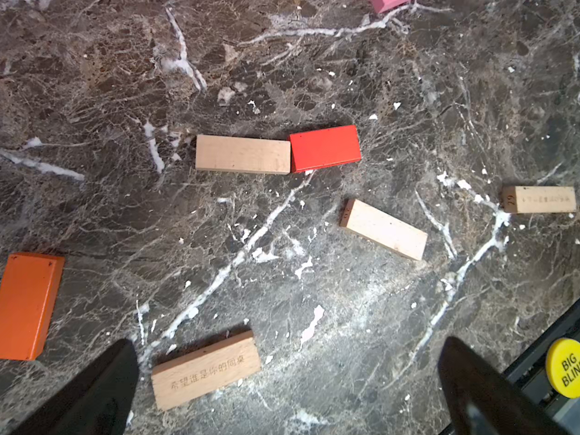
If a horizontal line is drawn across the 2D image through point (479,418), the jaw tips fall above it.
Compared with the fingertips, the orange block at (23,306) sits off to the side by 0.17 metres to the left.
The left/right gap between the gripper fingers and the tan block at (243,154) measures 0.03 metres to the left.
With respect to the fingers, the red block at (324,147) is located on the right.
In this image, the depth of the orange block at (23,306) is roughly 0.20 metres.
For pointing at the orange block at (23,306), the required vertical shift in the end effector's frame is down.
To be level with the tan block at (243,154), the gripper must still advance 0.17 metres.
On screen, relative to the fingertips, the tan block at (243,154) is higher.
